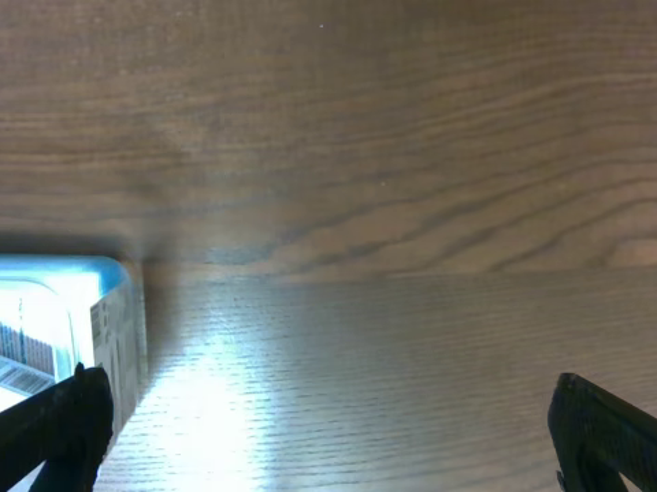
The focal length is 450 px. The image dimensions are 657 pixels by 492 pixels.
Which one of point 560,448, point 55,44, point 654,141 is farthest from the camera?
point 654,141

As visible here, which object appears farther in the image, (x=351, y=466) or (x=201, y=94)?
(x=351, y=466)

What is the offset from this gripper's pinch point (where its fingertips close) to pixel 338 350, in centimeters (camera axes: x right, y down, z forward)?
(0.7, 3.6, 20.2)

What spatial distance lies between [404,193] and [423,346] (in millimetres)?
104

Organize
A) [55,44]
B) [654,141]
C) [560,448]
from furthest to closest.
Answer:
[654,141]
[55,44]
[560,448]

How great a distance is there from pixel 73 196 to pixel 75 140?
0.113 feet

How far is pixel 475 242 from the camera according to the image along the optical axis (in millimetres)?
288

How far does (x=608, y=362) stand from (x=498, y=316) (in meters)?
0.09

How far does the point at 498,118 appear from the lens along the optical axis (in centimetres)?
27.4

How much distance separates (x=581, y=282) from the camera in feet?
0.97

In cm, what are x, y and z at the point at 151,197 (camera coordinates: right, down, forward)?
(-11.0, -3.0, 27.6)

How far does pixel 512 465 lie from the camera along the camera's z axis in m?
0.32

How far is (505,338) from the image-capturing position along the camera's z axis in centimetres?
30.0

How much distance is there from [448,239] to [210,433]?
0.683 ft

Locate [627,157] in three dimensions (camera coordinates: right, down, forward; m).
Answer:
(0.192, -0.057, 0.281)

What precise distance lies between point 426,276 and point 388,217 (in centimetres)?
4.7

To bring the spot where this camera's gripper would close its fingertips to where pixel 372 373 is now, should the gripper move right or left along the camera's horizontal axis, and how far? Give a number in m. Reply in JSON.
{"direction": "right", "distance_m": 0.030}

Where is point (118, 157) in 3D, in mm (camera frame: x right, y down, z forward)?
(-128, -54, 271)

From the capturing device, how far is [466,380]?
0.30 m

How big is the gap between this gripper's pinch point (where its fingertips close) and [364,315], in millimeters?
201

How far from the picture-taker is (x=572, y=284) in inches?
11.60

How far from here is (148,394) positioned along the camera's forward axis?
0.979ft

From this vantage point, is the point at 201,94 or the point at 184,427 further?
the point at 184,427

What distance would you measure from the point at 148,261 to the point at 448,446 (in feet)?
0.79

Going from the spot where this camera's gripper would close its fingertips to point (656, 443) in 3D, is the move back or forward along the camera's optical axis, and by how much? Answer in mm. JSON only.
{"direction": "back", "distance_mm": 29}

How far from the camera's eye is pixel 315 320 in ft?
0.96

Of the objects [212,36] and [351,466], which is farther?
[351,466]
